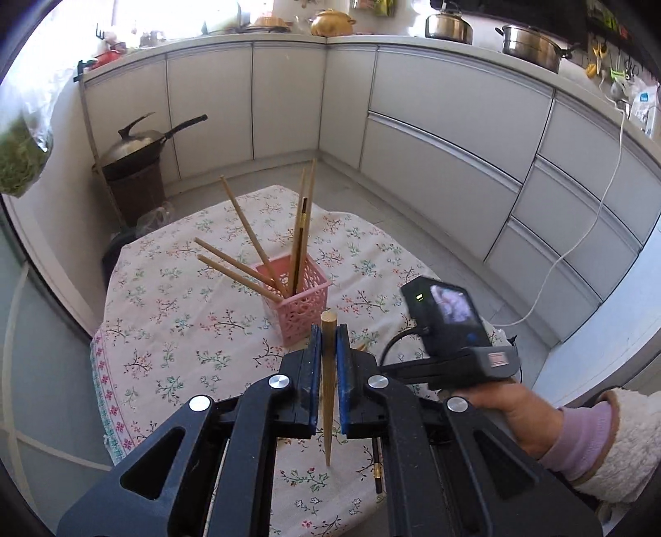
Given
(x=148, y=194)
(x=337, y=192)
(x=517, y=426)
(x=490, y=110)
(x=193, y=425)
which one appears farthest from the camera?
(x=337, y=192)

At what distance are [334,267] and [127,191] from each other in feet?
2.825

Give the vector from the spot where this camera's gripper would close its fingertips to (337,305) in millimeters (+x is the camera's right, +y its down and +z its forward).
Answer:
(12, 22, 270)

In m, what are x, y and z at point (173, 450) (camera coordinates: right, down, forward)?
(-0.044, 0.050, 0.047)

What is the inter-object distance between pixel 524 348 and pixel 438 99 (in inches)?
35.00

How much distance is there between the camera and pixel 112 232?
2.680 feet

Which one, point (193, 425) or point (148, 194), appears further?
point (148, 194)

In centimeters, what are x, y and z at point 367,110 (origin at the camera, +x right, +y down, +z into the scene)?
(16.4, -70.9, 97.1)

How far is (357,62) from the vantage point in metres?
0.868

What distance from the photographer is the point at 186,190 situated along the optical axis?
3.660 feet

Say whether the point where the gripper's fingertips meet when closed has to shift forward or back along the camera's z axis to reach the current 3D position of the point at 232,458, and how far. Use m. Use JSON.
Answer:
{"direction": "back", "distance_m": 0.086}

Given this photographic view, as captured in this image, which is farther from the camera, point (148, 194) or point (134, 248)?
point (148, 194)

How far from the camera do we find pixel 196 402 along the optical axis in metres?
0.063

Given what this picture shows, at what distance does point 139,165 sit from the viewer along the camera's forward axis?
66.2 centimetres

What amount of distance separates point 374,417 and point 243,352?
11.88 inches

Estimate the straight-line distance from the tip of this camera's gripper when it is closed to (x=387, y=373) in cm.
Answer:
10.3

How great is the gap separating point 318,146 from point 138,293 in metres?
1.321

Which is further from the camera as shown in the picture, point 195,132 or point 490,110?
point 195,132

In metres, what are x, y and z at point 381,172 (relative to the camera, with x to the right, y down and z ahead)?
(0.229, -0.436, 1.075)

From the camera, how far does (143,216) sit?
66.5 cm

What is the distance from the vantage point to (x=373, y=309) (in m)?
0.403

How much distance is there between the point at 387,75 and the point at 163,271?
1025 mm

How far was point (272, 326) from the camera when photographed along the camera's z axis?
0.362 m

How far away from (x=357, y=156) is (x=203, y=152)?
763mm

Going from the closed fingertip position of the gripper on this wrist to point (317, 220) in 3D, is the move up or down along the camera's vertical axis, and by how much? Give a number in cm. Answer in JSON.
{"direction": "up", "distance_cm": 14.2}

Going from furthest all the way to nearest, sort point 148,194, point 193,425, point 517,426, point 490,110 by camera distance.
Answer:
point 148,194 > point 490,110 > point 517,426 > point 193,425

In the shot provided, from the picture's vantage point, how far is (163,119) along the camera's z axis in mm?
798
